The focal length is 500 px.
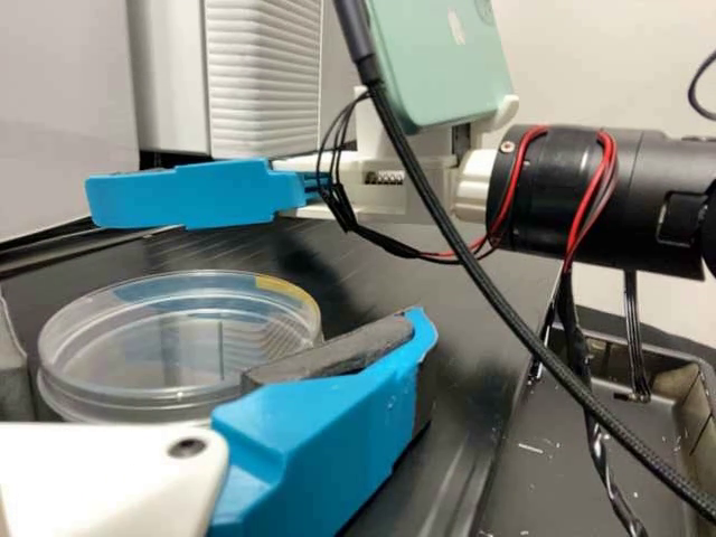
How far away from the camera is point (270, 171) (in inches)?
10.80

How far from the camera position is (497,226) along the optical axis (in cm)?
21.7

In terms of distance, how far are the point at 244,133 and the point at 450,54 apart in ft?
0.957

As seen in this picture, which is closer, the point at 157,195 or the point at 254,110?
the point at 157,195

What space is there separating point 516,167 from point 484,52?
9.1cm

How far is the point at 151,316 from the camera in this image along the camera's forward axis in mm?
213

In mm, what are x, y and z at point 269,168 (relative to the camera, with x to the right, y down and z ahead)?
(-47, -53, 276)

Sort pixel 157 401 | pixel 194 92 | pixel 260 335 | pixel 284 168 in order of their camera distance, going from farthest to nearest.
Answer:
1. pixel 194 92
2. pixel 284 168
3. pixel 260 335
4. pixel 157 401

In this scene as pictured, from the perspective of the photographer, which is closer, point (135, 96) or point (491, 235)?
point (491, 235)

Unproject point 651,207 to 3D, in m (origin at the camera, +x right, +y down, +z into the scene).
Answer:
(0.110, -0.021, 0.187)

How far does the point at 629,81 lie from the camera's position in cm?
74.3

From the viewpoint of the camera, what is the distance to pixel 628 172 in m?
0.192

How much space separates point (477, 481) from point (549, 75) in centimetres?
78.0

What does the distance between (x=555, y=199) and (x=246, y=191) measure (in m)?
0.155

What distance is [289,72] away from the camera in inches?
20.22

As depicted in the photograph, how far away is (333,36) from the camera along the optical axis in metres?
0.625

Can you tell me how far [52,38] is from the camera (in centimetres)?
33.0

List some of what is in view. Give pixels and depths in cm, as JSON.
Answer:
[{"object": "dish", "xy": [167, 341], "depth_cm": 20.2}]
